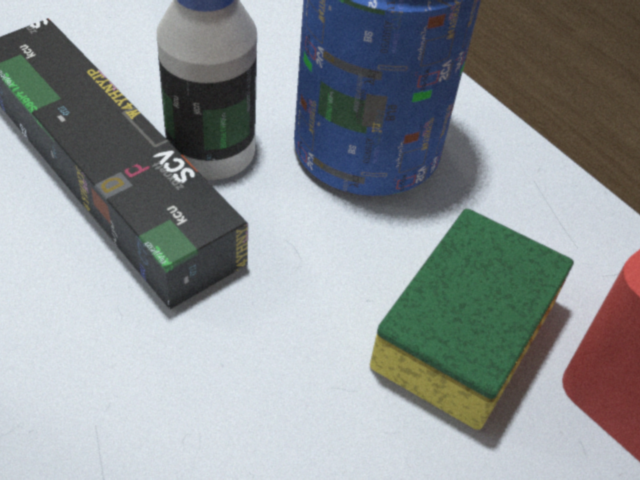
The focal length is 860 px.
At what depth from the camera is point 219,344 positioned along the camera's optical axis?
40.8cm

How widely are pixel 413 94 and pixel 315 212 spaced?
88 millimetres

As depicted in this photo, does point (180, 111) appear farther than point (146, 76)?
No

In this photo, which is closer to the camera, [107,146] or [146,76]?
[107,146]

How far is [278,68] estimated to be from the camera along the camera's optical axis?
0.541 meters

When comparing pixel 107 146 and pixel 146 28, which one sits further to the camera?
pixel 146 28

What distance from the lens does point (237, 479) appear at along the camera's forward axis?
365 millimetres

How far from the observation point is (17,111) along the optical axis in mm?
473

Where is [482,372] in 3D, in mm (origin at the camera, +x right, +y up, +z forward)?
(69, -56, 369)

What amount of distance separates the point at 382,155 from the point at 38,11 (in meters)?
0.269

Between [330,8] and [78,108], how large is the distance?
0.152 m

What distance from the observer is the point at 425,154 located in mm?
458

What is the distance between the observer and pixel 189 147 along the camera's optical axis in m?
0.458

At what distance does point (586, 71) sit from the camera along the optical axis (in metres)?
1.831

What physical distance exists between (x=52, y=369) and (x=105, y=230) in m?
0.083

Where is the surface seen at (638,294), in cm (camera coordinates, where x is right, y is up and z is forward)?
(12.2, -2.1, 33.8)

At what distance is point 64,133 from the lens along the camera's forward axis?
442mm
